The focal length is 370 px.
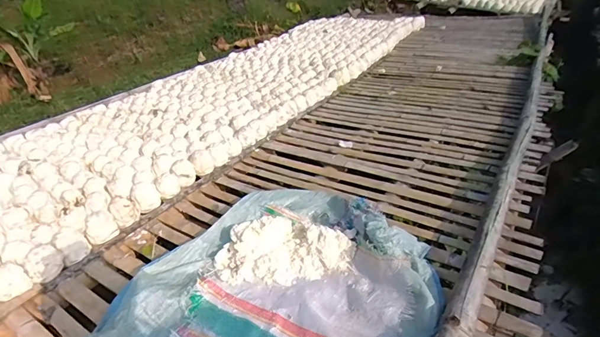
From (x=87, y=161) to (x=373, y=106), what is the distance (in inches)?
49.45

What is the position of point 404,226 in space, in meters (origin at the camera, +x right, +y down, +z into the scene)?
(0.289, 0.160, 1.036)

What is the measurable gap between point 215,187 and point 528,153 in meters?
1.09

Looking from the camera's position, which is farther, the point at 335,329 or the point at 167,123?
the point at 167,123

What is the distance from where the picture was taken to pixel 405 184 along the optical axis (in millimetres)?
1216

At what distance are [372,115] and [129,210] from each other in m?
1.11

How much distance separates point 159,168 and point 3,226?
18.01 inches

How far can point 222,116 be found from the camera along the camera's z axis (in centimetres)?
163.9

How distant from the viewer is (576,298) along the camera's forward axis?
1.54 m

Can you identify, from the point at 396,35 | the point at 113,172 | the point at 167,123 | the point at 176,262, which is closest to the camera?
the point at 176,262

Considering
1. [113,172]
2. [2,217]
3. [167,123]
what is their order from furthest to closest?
[167,123], [113,172], [2,217]

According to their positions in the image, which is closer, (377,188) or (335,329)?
(335,329)

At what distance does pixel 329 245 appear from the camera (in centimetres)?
95.6

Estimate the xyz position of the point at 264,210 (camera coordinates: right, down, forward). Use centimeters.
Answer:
(-10.5, 12.6, 111.7)

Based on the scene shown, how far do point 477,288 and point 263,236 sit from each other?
511 mm

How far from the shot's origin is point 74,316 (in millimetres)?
887

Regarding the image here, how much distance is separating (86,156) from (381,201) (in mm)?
1086

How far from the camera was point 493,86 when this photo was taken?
183.6 centimetres

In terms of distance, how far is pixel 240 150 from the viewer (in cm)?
148.4

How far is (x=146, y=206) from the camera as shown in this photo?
1203 millimetres

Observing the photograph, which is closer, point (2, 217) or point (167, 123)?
point (2, 217)

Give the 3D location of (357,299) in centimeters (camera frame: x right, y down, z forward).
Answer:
(13.0, 29.5, 84.0)

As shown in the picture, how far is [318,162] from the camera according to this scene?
140.7cm
